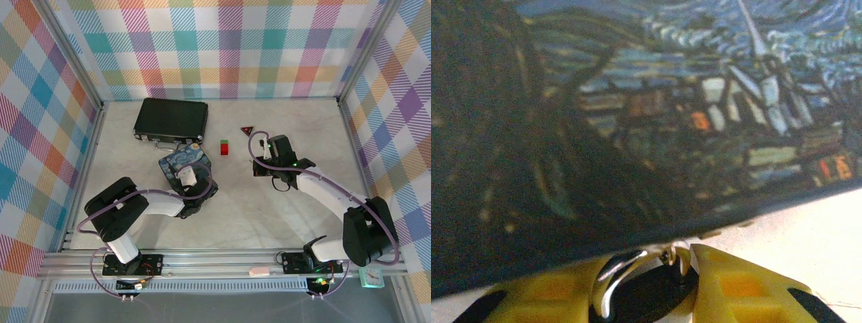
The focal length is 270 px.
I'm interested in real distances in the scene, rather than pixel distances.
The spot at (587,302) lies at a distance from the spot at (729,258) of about 0.043 meters.
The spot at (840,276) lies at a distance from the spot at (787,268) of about 0.029 meters.
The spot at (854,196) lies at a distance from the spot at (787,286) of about 0.107 meters.
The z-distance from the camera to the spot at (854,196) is 0.137 meters.
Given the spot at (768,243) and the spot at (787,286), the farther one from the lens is the spot at (768,243).
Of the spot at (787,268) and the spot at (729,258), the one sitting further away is the spot at (787,268).
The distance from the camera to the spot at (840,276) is 0.120 meters.
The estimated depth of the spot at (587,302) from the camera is 0.061 meters.
